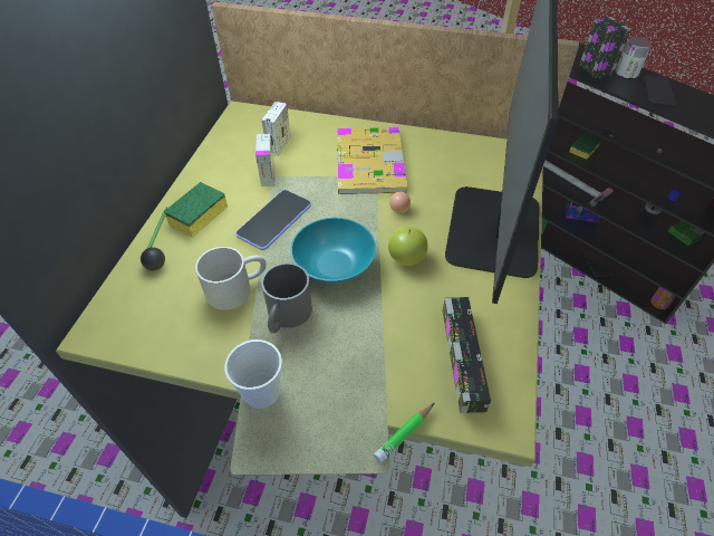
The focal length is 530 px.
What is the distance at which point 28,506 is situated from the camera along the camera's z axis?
1.479 ft

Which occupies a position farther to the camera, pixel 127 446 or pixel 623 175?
pixel 623 175

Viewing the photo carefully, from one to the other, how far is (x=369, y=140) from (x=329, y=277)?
40.0 centimetres

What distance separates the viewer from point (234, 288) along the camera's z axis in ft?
2.93

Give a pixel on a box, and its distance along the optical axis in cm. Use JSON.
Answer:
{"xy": [465, 356], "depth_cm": 81.9}

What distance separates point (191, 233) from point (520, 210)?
2.097ft

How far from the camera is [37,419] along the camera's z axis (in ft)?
5.90

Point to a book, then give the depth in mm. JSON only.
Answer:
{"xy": [369, 161], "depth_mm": 1159}

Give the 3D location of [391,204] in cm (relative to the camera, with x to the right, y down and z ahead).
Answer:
(6.8, -12.6, 105.9)

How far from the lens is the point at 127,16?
36.42 inches

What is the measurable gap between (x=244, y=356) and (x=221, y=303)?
14.9 cm

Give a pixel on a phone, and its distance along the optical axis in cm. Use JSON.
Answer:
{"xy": [273, 219], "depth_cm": 105.5}

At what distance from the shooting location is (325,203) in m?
1.09

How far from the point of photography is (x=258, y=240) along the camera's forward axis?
3.339 feet

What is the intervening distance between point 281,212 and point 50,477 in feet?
4.17

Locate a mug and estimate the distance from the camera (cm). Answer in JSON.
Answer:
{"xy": [287, 286], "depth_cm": 93.0}

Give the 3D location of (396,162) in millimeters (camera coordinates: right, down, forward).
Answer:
(86, -229, 1156)

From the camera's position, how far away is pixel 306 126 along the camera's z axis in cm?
127.1

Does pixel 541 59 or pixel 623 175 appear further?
pixel 623 175

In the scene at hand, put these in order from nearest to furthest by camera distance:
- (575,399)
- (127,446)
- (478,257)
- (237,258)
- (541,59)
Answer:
(541,59)
(237,258)
(478,257)
(127,446)
(575,399)

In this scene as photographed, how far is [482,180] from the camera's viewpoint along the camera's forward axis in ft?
3.75
